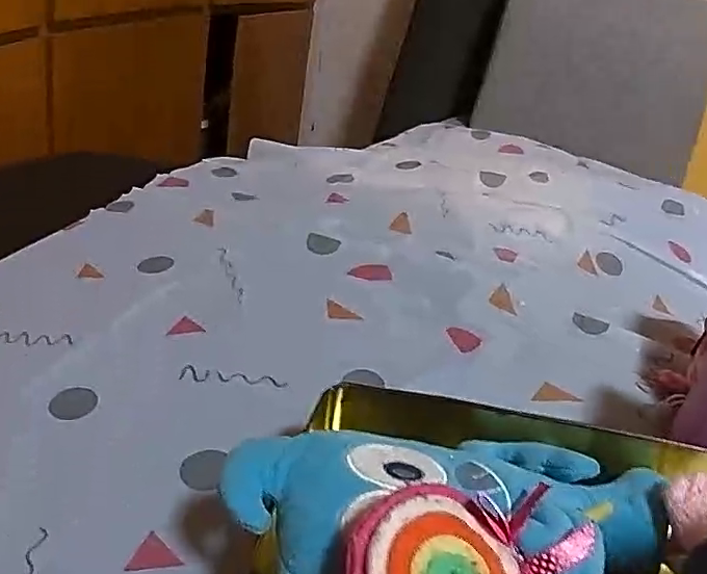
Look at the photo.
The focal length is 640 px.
1. Distance from pixel 587,66 to the blue toy at 509,562, in cm?
approximately 100 centimeters
2. Give an estimate of the distance between pixel 181,393 and pixel 366,246. Give it in cm.
approximately 24 centimeters
3. In this picture, how far from the camera is the blue toy at 509,562, in cm?
approximately 19 centimeters
4. Is it more than 40 centimeters from the camera to pixel 63,77? Return a boolean.
true
5. What's the straight distance from pixel 256,341 over to pixel 63,77, in cm?
approximately 69 centimeters
6. What is the depth value of pixel 152,131, in cm?
approximately 110 centimeters
7. Check which of pixel 256,341 and pixel 587,66 is farther from the camera.
pixel 587,66
